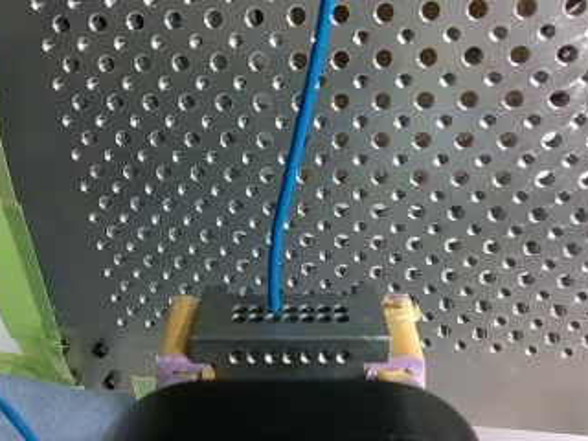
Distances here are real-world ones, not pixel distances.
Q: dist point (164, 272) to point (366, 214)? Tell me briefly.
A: About 134 millimetres apart.
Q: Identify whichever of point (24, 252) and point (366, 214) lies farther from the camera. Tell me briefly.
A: Point (24, 252) is further away.
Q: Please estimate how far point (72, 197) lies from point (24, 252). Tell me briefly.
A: Just about 60 millimetres.
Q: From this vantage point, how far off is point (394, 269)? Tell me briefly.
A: Point (394, 269) sits about 316 millimetres away.
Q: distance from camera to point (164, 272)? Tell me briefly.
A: I'd estimate 345 millimetres.
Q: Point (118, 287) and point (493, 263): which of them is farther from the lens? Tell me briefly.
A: Point (118, 287), I'd say.
